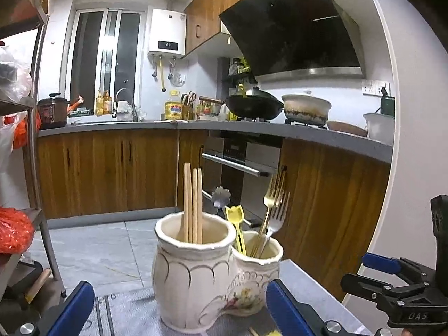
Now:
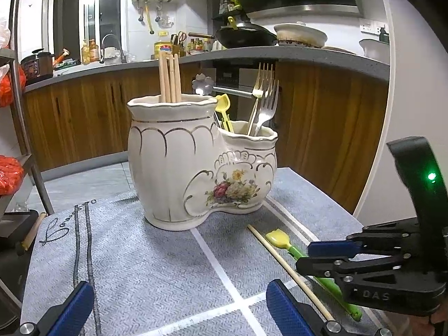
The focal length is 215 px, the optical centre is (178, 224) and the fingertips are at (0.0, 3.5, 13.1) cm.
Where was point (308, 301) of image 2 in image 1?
out of view
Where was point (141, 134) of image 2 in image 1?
[168, 264]
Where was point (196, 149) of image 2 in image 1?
[214, 281]
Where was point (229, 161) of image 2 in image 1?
[239, 282]
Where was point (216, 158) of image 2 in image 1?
[229, 284]
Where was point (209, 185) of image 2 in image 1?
[221, 304]
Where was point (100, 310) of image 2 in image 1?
out of view
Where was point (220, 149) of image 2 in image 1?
[233, 274]
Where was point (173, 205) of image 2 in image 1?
[189, 319]
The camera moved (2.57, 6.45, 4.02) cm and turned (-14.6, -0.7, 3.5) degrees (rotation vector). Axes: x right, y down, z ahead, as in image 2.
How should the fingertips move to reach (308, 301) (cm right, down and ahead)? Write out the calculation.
Same point in image 1: out of view, so can't triangulate
Estimated depth ≈ 15.7 cm
Right of the camera ≈ 11.6 cm
Down from the camera ≈ 6.9 cm
Offset = (right, down, depth) − fingertips = (11.6, 6.9, 15.7) − (0.0, 3.5, 13.1) = (11.6, 3.4, 2.6) cm
Is that point where the fingertips would close? no
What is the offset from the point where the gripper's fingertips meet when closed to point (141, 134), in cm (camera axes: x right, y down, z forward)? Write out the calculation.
Same point in image 1: (168, 264)
Lens distortion: too large to triangulate
Estimated depth ≈ 17.2 cm
Right of the camera ≈ -3.2 cm
Down from the camera ≈ -7.8 cm
Offset = (right, down, depth) − fingertips = (-3.2, -7.8, 17.2) − (0.0, 3.5, 13.1) = (-3.2, -11.3, 4.1) cm
Is that point where the fingertips would close? no
